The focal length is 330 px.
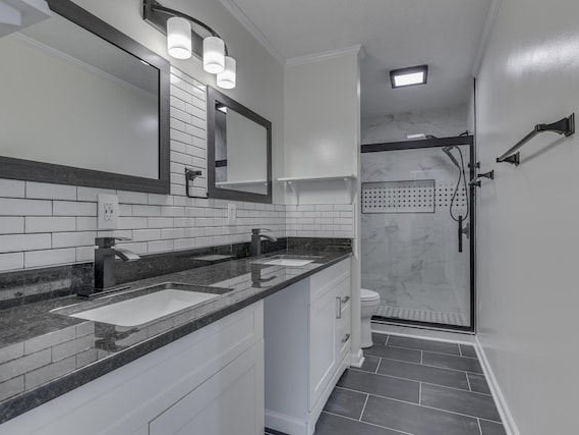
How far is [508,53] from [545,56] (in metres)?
0.66

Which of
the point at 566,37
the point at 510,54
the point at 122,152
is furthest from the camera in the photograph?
the point at 510,54

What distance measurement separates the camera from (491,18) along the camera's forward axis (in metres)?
2.12

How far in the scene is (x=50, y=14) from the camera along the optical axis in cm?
42

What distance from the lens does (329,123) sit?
267 cm

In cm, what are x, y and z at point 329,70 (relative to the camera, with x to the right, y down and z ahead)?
(32, -118, 268)

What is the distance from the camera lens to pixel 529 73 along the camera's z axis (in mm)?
1376

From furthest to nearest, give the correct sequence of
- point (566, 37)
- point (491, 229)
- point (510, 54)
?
point (491, 229) → point (510, 54) → point (566, 37)

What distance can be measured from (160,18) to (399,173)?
9.54 ft

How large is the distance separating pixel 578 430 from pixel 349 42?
251 cm

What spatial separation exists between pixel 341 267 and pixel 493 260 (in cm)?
99

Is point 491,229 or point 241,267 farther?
point 491,229

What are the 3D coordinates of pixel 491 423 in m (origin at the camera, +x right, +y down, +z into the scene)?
(1.10, 1.12, 1.81)

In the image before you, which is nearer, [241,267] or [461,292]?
[241,267]

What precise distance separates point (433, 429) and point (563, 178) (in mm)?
1427

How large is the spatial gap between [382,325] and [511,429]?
1704mm

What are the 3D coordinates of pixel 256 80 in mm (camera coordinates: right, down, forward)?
(-236, -986, 2399)

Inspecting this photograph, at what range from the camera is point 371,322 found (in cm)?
343

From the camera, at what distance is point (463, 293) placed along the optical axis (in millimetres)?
3379

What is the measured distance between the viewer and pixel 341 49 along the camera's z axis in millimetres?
2593

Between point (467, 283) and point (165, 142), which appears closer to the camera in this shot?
point (165, 142)

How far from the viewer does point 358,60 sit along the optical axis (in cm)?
263

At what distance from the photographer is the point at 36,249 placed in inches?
41.2
